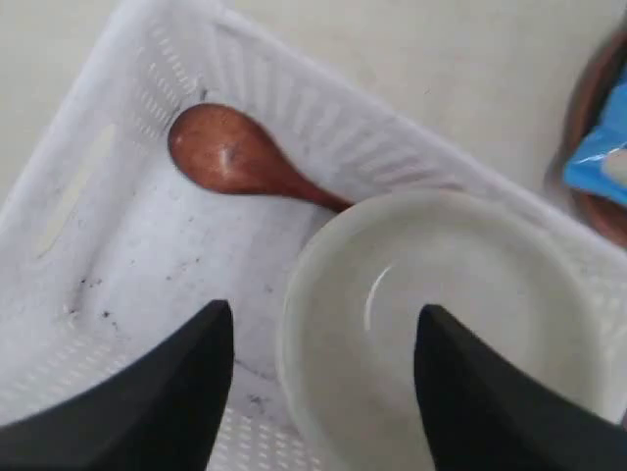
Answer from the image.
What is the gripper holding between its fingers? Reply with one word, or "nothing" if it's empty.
Nothing
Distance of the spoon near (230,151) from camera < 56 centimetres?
Yes.
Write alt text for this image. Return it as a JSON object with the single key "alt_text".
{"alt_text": "Two dark gripper fingers above a white basket containing a cream bowl and a brown spoon."}
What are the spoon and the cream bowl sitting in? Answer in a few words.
A white plastic basket
